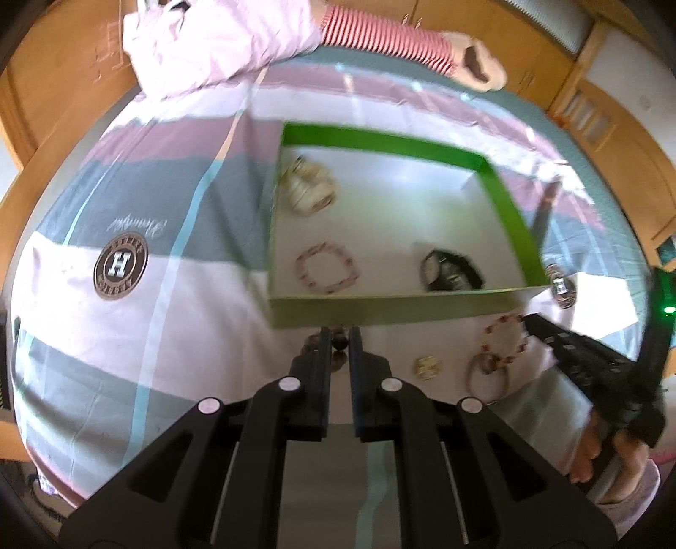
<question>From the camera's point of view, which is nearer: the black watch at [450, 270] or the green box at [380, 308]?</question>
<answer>The green box</answer>
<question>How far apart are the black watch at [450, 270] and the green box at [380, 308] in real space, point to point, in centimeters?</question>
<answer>10.8 cm</answer>
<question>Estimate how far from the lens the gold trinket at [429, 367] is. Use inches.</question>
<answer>8.8 in</answer>
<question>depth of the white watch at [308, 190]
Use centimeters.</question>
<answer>24.7 cm</answer>
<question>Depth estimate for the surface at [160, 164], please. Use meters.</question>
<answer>0.288 m</answer>
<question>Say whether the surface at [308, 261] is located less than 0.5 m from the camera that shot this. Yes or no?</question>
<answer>Yes</answer>
